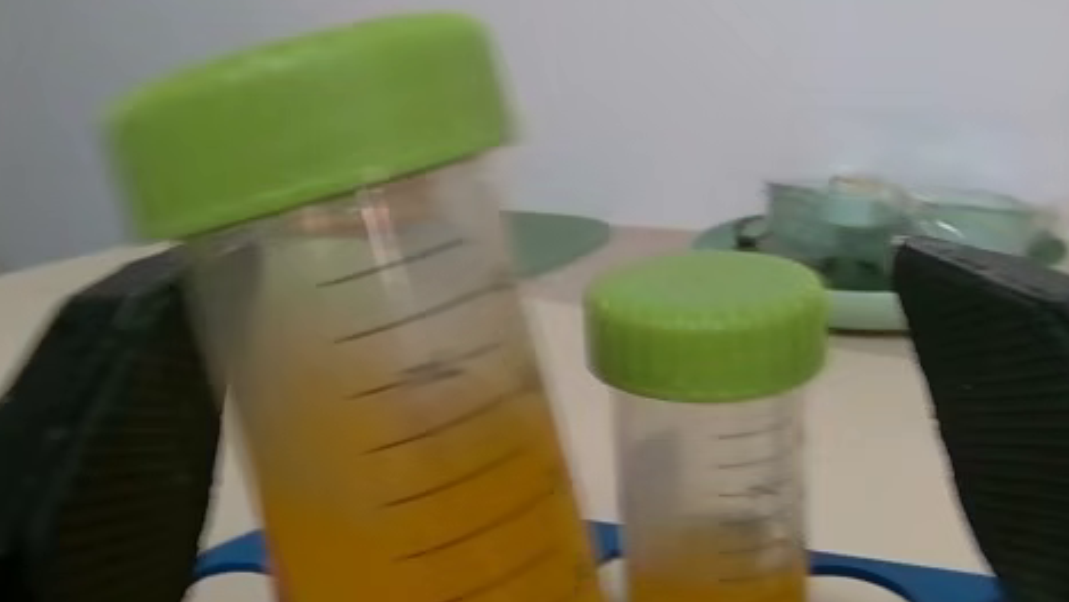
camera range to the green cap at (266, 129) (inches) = 3
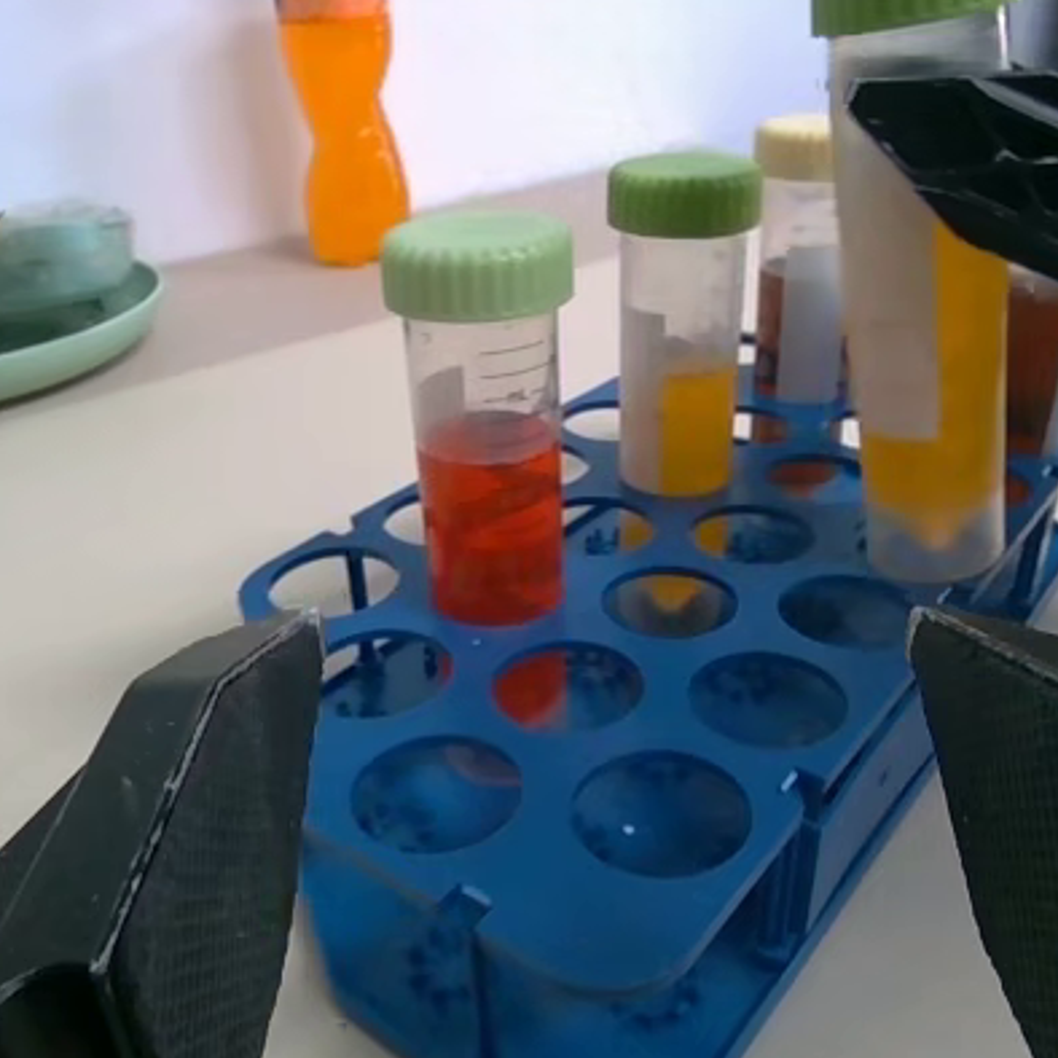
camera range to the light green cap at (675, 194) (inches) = 9
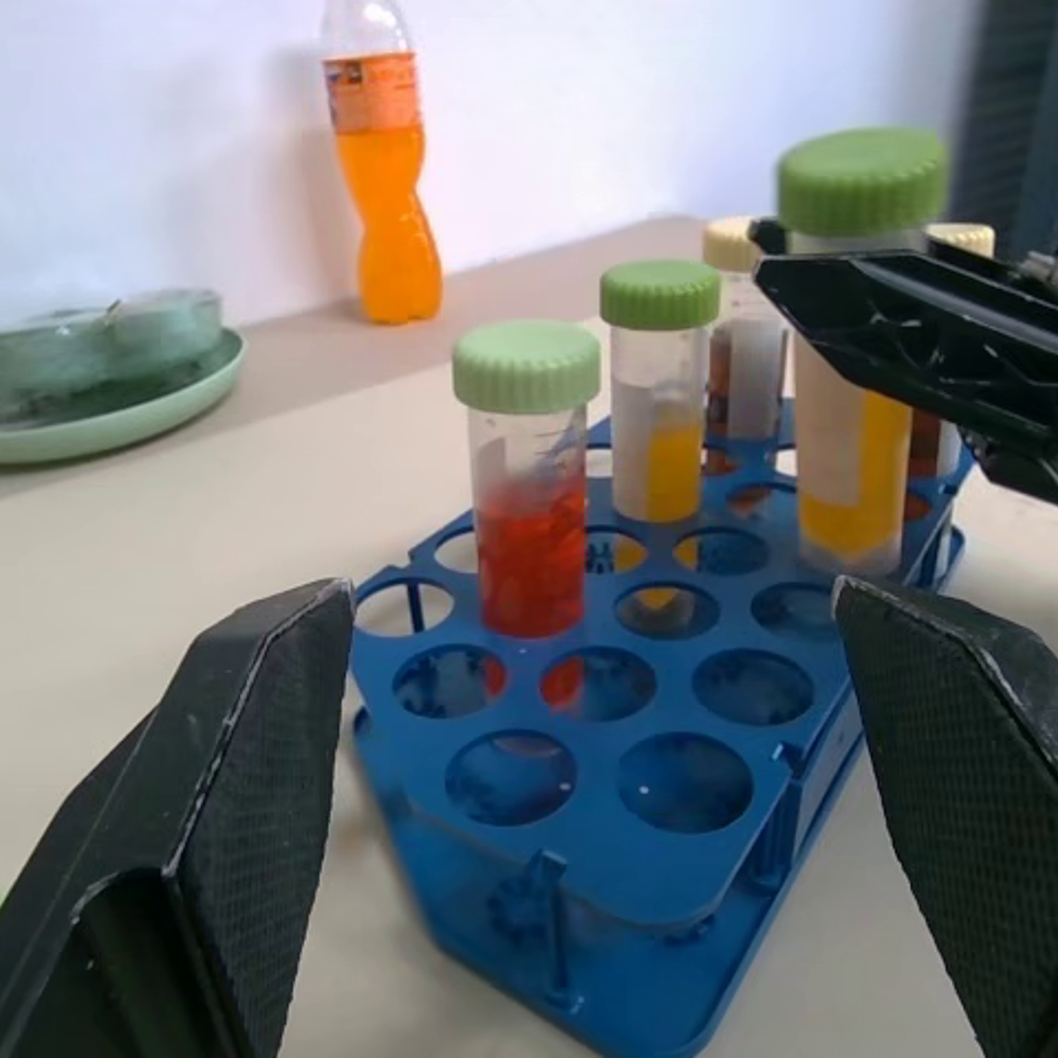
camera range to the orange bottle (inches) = 22
